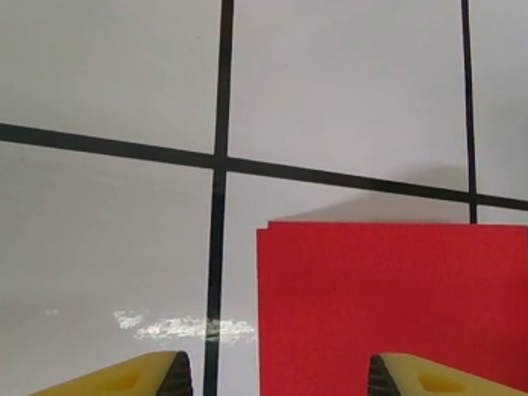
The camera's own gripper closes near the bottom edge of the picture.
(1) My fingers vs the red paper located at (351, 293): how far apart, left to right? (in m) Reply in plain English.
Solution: Measured left/right from the fingertips, the red paper located at (351, 293) sits 0.022 meters to the right.
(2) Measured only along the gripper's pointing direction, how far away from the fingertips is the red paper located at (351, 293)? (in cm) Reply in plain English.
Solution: Measured along the approach axis, the fingertips are short of the red paper located at (351, 293) by 7.2 centimeters.
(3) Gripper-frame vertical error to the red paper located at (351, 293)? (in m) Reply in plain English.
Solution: The gripper's vertical error to the red paper located at (351, 293), expressed in its own frame, is 0.041 meters down.
